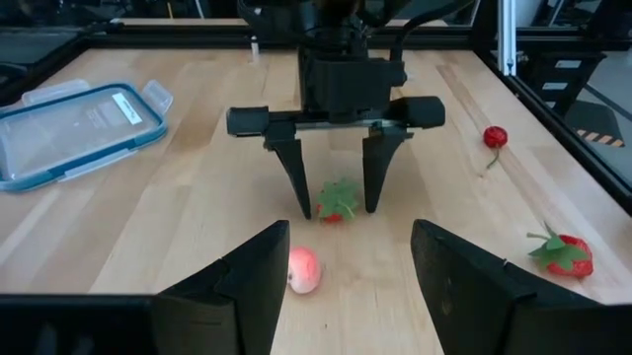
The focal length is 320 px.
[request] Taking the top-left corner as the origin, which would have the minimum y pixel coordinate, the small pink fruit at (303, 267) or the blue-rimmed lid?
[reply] The blue-rimmed lid.
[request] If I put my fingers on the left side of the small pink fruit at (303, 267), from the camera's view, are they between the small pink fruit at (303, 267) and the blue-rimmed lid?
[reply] Yes.
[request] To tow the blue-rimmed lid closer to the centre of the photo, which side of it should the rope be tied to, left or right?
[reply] Right.
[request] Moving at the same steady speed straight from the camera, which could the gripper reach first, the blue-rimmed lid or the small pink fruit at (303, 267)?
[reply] The small pink fruit.
